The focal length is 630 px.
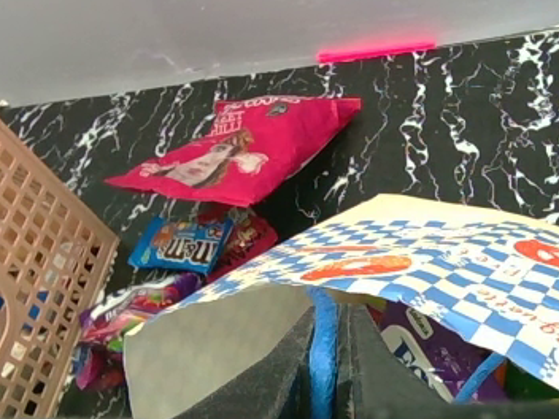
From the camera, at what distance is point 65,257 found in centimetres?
68.4

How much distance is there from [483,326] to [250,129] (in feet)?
1.633

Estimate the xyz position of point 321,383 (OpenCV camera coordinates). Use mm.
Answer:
(8, 31, 111)

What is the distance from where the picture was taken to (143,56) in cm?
94.1

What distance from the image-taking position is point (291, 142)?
2.109 ft

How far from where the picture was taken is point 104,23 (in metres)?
0.911

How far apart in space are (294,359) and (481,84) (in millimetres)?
656

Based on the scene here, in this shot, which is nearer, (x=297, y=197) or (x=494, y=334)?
(x=494, y=334)

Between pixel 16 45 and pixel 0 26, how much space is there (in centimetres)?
3.2

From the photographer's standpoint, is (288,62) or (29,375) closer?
(29,375)

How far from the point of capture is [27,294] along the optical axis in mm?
633

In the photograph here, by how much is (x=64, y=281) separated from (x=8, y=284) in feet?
0.243

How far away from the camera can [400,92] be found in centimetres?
74.1

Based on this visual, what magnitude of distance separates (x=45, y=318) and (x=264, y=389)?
1.986ft

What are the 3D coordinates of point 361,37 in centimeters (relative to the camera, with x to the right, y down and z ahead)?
(10.7, -22.3, 81.6)

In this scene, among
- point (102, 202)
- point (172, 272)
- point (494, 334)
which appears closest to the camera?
point (494, 334)

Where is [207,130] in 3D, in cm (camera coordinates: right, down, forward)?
(-9.0, -10.1, 83.4)

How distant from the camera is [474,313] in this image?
7.89 inches

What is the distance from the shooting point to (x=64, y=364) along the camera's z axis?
2.178ft

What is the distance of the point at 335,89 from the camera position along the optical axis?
788 mm

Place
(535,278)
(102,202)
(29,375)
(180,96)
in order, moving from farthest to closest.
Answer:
(180,96) > (102,202) > (29,375) > (535,278)

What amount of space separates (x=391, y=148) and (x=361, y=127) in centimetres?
5.6

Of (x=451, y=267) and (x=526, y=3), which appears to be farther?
(x=526, y=3)
